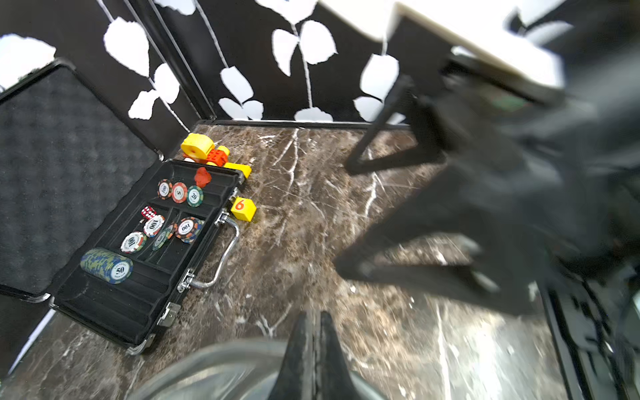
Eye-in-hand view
### What depth would a depth sensor at the camera report for the open poker-chip case located at (148, 224)? In mm, please.
418 mm

### camera distance: pixel (163, 132) less than pixel (335, 317)?
No

### Which has the larger depth value, pixel (241, 141) or pixel (113, 326)?
Pixel (241, 141)

### Has pixel (301, 190) got more than 200 mm of space between it and the camera?
Yes

